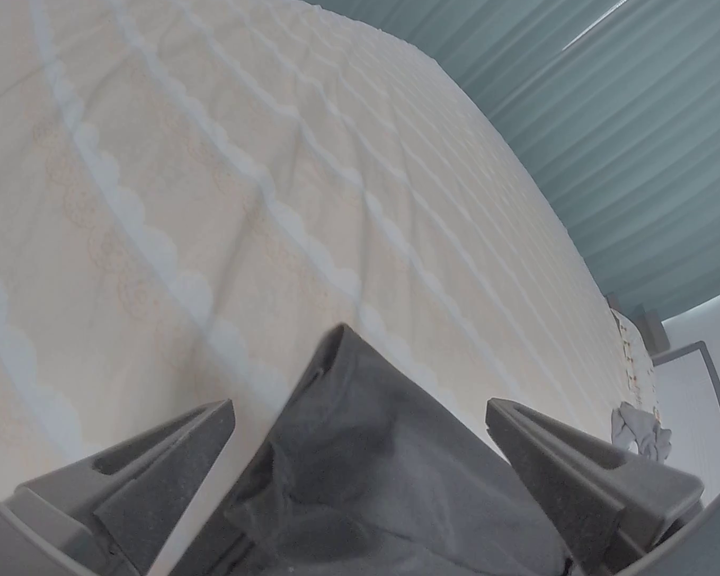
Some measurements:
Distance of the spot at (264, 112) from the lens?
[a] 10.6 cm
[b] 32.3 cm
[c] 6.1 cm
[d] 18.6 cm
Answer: [d]
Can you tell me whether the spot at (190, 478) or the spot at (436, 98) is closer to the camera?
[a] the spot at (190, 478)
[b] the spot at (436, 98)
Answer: [a]
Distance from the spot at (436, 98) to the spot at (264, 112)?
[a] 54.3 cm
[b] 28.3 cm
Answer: [a]
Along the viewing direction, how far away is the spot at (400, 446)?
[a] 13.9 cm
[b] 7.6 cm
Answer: [a]
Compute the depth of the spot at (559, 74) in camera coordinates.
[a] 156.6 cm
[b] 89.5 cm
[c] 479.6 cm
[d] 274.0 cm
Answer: [b]
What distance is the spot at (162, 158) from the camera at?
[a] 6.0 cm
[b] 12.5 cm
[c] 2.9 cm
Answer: [b]
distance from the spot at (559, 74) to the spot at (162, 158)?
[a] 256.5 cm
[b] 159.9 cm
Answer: [b]
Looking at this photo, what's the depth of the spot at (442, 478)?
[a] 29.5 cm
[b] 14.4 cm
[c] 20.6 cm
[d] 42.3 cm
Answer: [b]
